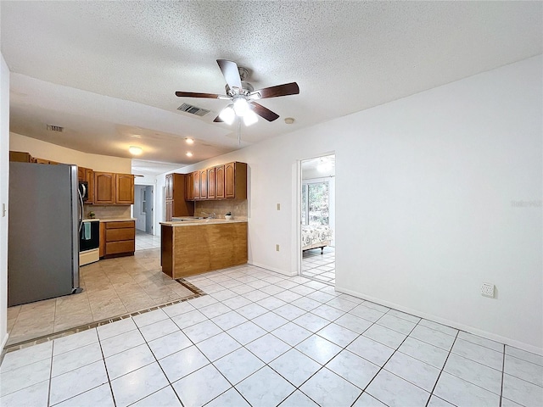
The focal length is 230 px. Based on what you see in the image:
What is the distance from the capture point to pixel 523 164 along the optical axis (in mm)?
2002

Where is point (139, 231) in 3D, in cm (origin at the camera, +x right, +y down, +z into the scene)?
(-629, 136, 1105)

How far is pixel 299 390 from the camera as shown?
1.54 m

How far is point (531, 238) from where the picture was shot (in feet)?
6.47

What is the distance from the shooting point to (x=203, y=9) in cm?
150

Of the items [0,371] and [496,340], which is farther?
[496,340]

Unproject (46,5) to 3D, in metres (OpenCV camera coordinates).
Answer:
(-1.44, -1.26, 1.48)

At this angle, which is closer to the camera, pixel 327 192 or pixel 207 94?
pixel 207 94

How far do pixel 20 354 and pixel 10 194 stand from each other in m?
1.92

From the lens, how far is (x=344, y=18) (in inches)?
62.1

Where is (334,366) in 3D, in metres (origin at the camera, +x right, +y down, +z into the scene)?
(0.48, 1.25, 1.77)

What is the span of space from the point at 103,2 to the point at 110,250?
526cm

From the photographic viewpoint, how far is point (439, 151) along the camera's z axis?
2451 mm

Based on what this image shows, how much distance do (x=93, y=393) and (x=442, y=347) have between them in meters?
2.70

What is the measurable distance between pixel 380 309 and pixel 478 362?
0.99 metres

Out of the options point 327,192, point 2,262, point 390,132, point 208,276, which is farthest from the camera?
point 327,192

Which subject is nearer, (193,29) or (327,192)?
(193,29)

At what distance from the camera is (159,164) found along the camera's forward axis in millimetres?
7289

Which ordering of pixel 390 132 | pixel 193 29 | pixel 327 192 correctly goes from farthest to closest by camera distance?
pixel 327 192, pixel 390 132, pixel 193 29

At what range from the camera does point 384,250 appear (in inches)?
113

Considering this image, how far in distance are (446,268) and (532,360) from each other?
2.78ft

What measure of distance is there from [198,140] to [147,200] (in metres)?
7.59

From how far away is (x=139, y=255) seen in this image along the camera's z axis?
18.8 ft
